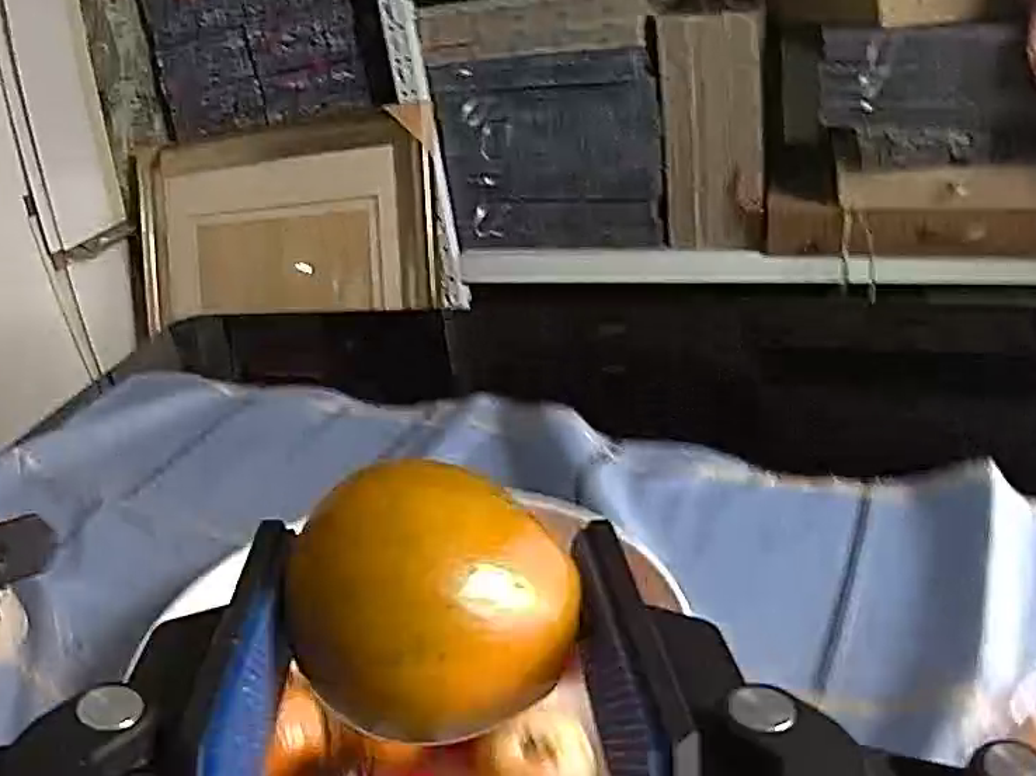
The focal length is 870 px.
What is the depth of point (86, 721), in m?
0.075
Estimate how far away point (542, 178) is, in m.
1.466
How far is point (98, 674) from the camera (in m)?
0.422
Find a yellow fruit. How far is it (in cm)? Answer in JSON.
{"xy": [433, 602], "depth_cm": 9.8}
